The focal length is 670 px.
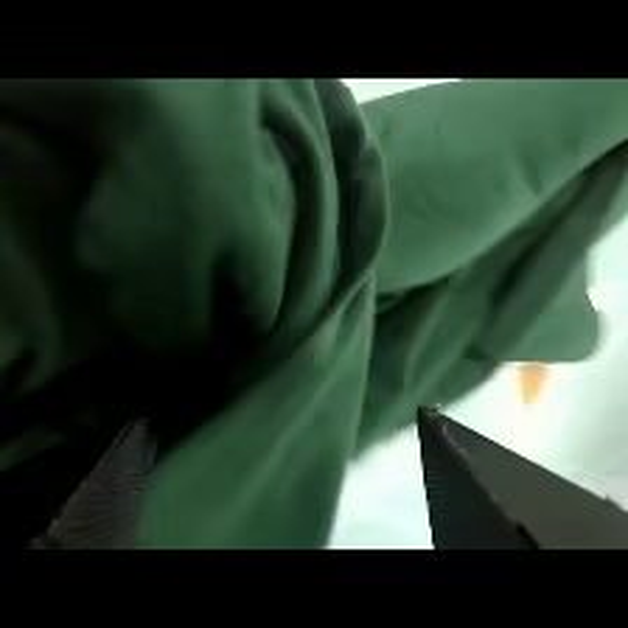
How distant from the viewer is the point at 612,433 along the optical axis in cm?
49.7

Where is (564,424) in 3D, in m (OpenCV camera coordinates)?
(0.178, 0.066, 0.441)

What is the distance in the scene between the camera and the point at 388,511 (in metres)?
0.320

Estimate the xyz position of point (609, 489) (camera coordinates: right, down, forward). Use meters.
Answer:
(0.240, 0.125, 0.509)

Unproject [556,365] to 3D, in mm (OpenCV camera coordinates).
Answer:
(166, 26, 424)

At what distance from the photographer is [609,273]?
0.464 metres

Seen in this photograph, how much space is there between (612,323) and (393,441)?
247mm

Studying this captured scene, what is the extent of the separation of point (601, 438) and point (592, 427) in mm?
19

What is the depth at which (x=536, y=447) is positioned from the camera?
16.37 inches

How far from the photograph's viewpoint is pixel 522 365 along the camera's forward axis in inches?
15.47

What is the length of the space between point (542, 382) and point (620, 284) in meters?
0.121

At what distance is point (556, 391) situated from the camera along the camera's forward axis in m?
0.428

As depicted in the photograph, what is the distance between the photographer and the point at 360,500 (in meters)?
0.305

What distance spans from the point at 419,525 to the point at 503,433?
8.4 centimetres

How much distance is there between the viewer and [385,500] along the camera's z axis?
31.8 centimetres

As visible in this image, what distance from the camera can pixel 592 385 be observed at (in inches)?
18.36
